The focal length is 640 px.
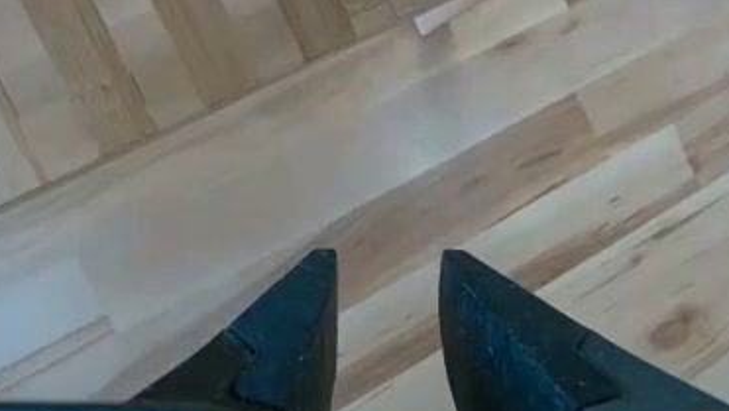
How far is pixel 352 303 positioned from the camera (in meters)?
0.336

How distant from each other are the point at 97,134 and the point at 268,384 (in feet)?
0.338

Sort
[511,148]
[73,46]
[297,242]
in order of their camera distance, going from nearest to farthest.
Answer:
[73,46] → [297,242] → [511,148]

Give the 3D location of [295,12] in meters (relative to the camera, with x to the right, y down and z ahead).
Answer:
(-0.017, -0.048, 0.156)

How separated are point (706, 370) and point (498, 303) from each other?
0.368m

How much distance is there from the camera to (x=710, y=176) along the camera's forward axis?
392 mm

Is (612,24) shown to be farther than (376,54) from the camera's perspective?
Yes

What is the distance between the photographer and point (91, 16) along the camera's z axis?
0.143 meters

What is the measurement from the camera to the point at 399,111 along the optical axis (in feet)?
1.117

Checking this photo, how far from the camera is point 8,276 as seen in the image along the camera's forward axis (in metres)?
0.293

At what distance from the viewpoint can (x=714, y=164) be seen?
0.393 metres

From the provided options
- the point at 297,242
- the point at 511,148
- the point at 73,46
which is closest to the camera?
the point at 73,46

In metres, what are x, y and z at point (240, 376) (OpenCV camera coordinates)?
(-0.012, 0.017, 0.064)

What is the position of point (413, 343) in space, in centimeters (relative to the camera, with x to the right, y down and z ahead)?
(2.6, 7.3, 34.6)

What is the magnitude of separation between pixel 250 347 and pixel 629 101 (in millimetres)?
358

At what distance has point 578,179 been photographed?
0.369m

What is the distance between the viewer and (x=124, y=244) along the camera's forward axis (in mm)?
306

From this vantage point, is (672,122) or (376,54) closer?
(376,54)

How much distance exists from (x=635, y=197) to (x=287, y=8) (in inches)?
11.37

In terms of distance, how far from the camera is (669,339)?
15.21 inches

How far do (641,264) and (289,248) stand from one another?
8.18 inches

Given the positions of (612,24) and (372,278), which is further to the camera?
(612,24)

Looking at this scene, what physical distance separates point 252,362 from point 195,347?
265mm
